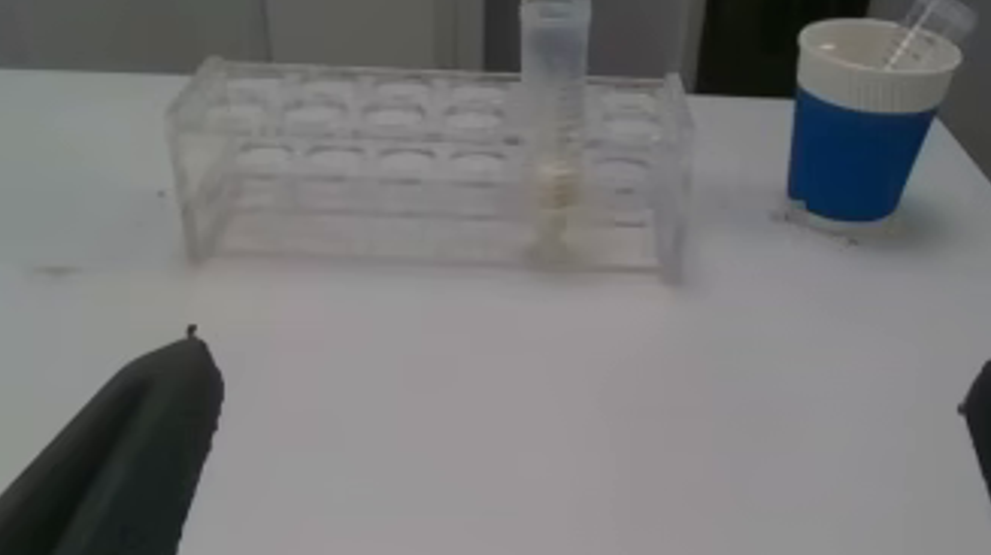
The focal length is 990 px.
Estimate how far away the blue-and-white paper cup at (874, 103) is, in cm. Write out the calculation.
Physical size: about 10.2 cm
Edge pixels: (866, 221), (880, 22)
Size in pixels = sqrt((880 - 866)^2 + (221 - 22)^2) = 199 px
Distance from the camera = focal length * physical size / size in pixels = 990 * 10.2 / 199 = 50.7 cm
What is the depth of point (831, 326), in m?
0.449
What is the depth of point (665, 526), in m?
0.349
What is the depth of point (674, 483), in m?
0.366
